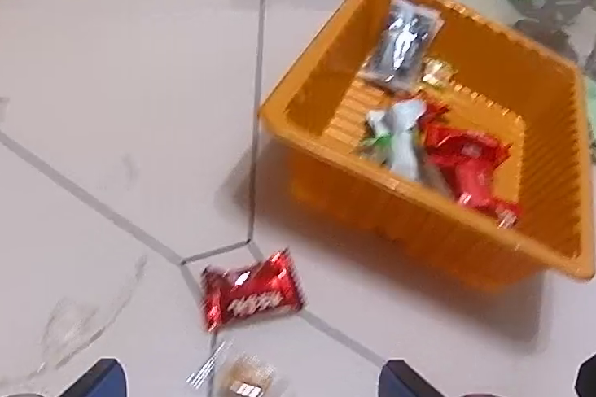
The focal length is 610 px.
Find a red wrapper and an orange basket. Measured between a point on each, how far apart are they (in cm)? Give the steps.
Red wrapper: pixel (268, 286), depth: about 32.5 cm
Orange basket: pixel (516, 92), depth: about 50.6 cm
Offset in the image plane: about 27.6 cm
Depth offset = 50.6 - 32.5 = 18.1 cm
Distance = sqrt(offset in the image plane^2 + depth offset^2) = sqrt(27.6^2 + 18.1^2) = 33.0 cm
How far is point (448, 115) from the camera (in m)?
0.490
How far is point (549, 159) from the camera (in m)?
0.431
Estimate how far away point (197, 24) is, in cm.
49.6
